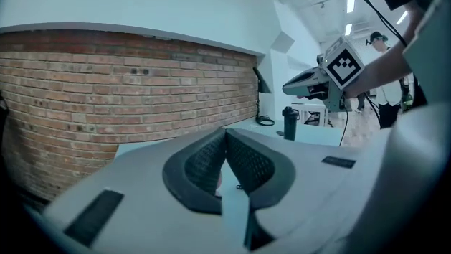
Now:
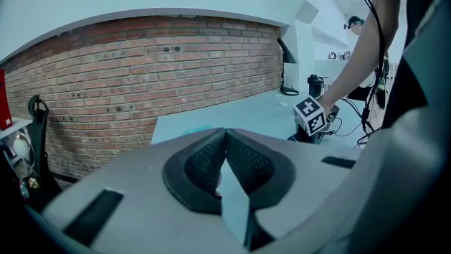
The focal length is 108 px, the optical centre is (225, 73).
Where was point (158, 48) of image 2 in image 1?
[126, 68]
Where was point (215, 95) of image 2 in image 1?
[184, 125]
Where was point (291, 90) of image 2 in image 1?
[267, 119]
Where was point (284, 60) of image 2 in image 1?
[259, 89]
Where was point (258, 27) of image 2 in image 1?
[234, 55]
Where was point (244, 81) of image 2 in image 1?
[217, 110]
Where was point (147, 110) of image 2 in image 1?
[108, 134]
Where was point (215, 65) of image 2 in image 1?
[186, 93]
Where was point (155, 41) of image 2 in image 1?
[124, 61]
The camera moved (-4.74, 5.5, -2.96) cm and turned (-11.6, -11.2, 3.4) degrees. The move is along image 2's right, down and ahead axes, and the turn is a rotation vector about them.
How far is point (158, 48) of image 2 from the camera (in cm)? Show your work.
Match in image 1: (126, 68)
Lens distortion: too large to triangulate
Depth by eye ≈ 62.5 cm
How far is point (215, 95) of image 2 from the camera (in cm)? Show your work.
Match in image 1: (184, 125)
Lens distortion: too large to triangulate
Depth by eye ≈ 80.2 cm
